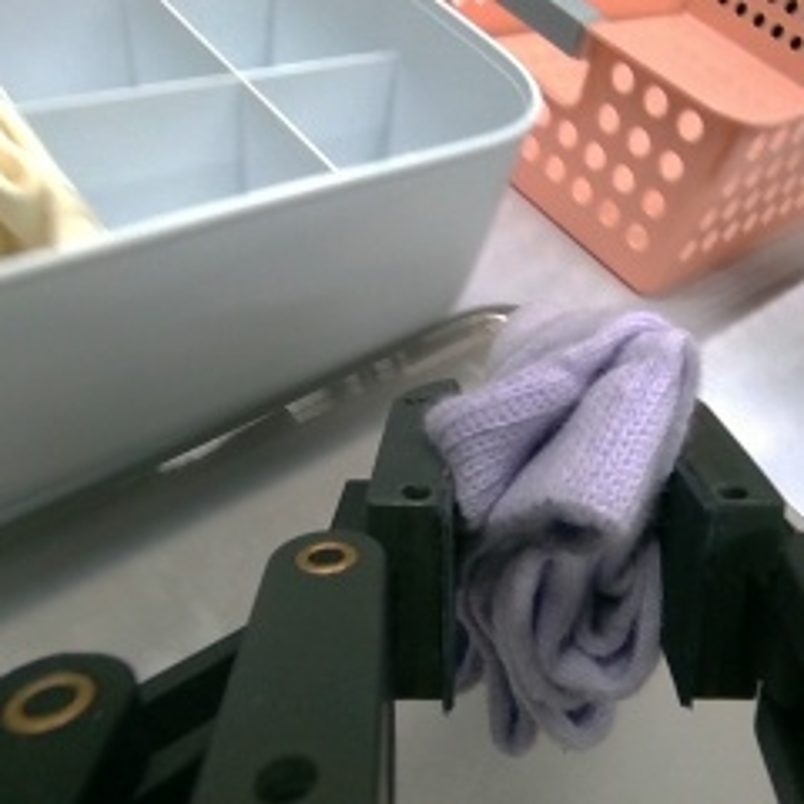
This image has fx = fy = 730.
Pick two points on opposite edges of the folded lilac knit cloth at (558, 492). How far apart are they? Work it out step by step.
True size ~ 5.7 cm
Opposite edges: (551, 736), (565, 308)
Size in the image = sqrt((565 - 551)**2 + (736 - 308)**2) = 428 px
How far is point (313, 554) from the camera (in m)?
0.07
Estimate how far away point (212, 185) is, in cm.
22.9
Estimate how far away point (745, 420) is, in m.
0.26
